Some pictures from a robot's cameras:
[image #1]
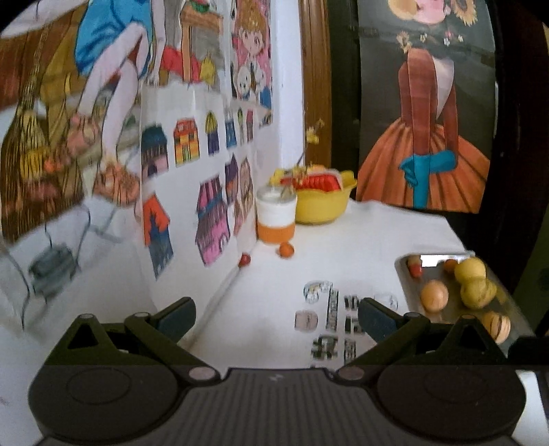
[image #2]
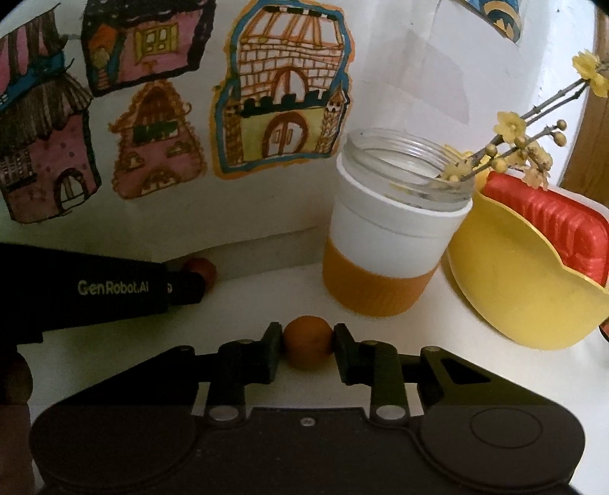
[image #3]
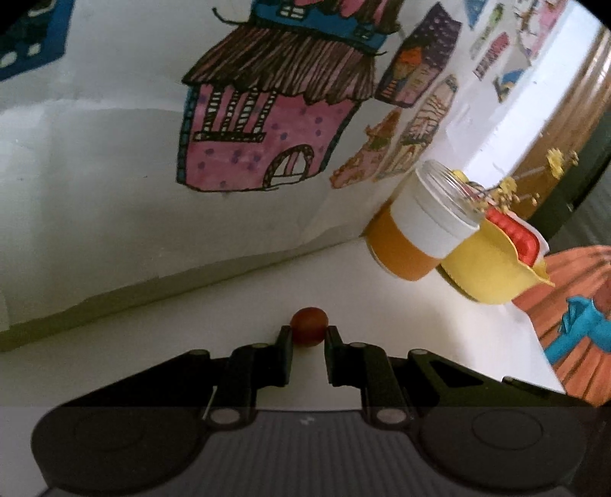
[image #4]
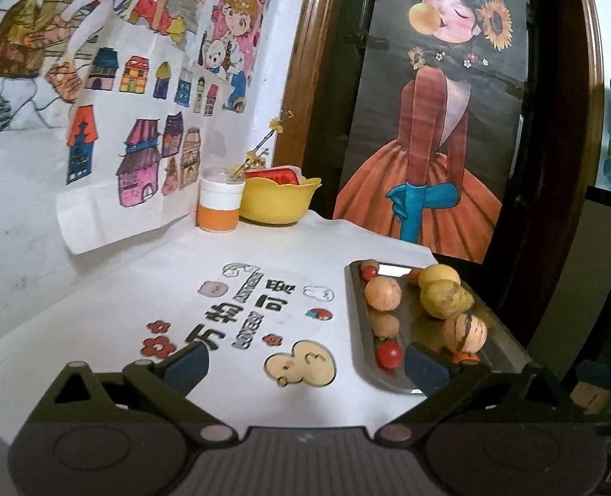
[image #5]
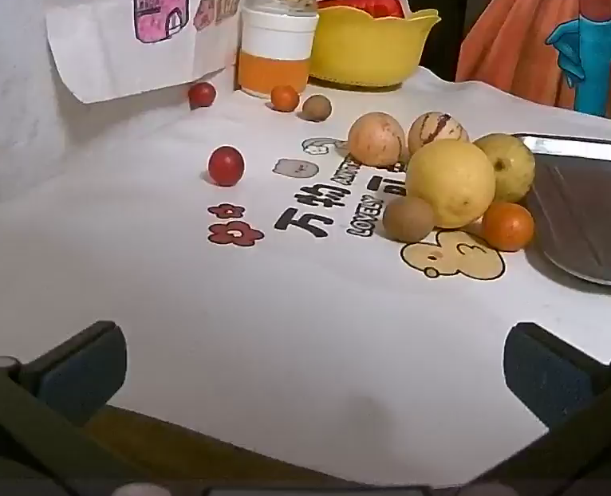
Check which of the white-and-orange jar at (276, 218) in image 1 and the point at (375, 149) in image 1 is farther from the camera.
The point at (375, 149) in image 1.

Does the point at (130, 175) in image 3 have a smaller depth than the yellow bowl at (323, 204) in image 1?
Yes.

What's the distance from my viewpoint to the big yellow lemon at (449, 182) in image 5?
0.343 m.

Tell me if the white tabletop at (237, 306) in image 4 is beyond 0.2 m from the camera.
Yes.

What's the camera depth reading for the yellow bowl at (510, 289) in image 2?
0.150 m.

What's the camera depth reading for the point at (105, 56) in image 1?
0.123 m.

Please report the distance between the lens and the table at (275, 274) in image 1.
0.441 m.

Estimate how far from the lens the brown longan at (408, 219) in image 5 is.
0.338 m.

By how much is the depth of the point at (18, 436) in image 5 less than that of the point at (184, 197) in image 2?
0.070 m.

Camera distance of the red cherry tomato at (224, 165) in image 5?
0.384 m.

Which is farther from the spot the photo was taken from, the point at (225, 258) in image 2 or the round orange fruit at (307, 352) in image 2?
The point at (225, 258) in image 2.

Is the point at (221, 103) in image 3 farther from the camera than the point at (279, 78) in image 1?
No.

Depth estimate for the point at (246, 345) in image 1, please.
0.306 m.

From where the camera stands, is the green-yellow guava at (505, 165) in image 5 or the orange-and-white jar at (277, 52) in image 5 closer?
The green-yellow guava.

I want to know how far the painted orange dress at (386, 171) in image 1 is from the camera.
0.887 m.

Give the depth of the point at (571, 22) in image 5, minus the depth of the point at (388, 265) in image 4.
0.452 m.

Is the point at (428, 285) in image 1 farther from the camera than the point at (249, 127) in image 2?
Yes.

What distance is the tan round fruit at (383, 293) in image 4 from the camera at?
0.362 m.

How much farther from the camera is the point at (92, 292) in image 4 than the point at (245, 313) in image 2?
0.095 m.

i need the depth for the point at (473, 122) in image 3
0.275 m.

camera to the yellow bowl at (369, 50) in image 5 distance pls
0.660 m.

